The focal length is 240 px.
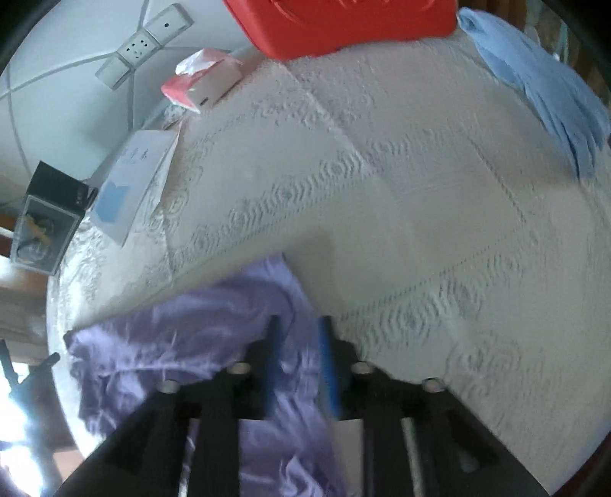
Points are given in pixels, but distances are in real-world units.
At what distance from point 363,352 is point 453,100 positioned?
0.834 ft

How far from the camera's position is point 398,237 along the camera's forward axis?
157mm

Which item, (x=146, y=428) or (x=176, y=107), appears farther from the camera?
(x=176, y=107)

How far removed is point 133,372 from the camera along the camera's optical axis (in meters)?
0.186

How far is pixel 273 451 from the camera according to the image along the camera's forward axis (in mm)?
137

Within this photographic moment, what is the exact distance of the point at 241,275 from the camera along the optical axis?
183 millimetres

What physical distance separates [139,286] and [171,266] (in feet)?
0.208

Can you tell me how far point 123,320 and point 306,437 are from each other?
0.232 meters

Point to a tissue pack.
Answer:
(202, 82)

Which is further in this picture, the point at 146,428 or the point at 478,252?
the point at 478,252

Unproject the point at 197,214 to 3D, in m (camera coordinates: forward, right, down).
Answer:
(0.219, -0.106, -0.045)

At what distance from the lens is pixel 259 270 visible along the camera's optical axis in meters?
0.178

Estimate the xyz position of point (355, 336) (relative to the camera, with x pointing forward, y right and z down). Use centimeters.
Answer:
(15.1, 3.6, 5.3)

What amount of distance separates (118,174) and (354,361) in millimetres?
430

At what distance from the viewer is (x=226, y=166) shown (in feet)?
0.726

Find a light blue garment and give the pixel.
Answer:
[542,84]

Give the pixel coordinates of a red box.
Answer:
(343, 23)

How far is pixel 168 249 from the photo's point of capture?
222 mm

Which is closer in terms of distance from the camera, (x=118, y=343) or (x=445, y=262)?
(x=445, y=262)

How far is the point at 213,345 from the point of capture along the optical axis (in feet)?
0.561
